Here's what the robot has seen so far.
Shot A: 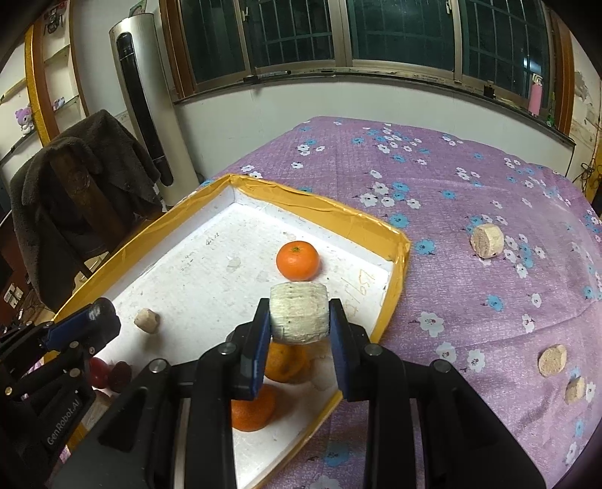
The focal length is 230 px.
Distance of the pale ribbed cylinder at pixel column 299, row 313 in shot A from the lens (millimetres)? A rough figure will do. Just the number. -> 101
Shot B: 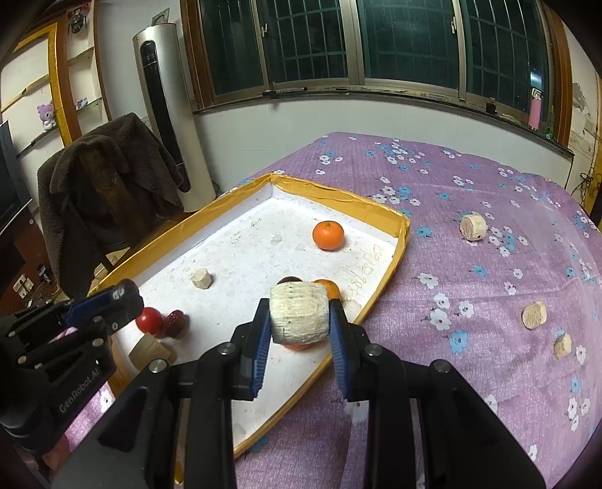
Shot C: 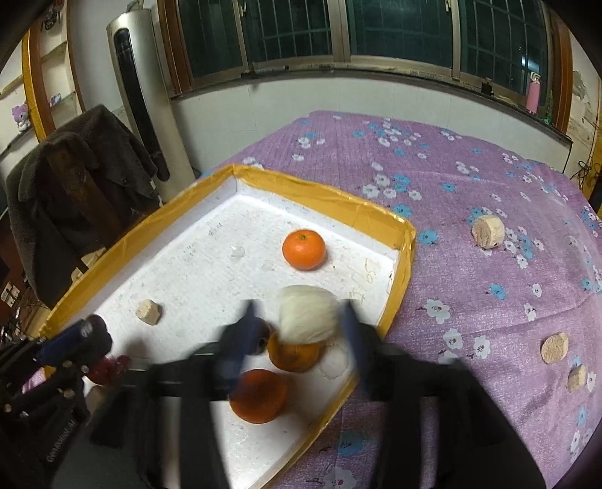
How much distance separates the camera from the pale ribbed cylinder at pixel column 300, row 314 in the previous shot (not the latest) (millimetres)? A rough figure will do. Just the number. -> 99
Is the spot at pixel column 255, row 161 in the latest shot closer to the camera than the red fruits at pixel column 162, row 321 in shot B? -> No.
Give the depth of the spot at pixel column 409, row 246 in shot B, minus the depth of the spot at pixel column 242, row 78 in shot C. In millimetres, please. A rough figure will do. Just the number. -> -826
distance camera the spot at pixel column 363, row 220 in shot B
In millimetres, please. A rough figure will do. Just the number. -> 269
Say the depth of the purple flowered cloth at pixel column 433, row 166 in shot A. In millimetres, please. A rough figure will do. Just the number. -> 324
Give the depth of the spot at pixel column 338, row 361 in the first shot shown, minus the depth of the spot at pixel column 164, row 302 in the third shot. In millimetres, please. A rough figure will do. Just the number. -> -96
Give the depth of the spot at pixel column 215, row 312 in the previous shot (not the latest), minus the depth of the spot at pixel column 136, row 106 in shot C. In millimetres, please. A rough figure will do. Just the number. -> -839
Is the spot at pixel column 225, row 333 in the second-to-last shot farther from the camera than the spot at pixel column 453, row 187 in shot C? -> No.
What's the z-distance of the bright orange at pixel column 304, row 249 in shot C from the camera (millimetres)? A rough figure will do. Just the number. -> 178
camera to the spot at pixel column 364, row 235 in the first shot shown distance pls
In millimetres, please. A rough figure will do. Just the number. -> 192
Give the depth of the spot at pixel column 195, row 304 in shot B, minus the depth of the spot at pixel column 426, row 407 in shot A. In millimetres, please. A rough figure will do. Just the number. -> 161
